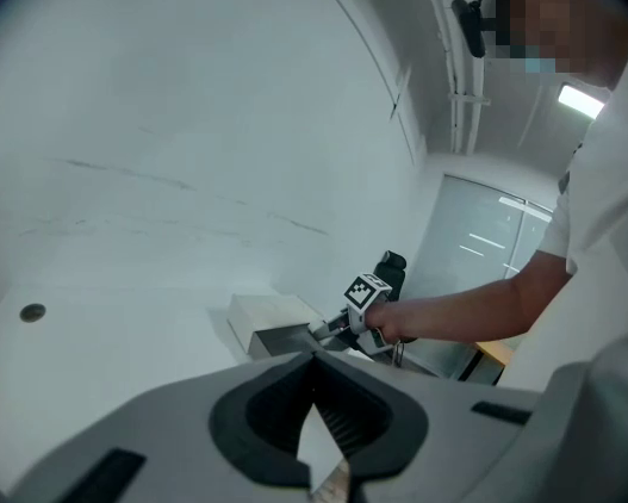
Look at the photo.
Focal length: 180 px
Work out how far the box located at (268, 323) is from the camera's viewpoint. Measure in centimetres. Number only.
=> 39.2
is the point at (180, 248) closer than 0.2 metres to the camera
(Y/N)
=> N
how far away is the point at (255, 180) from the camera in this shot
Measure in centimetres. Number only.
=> 56.8
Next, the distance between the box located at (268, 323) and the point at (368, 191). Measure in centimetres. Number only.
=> 111.4
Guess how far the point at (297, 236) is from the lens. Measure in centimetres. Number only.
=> 81.3
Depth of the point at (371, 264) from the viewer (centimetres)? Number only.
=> 176.3
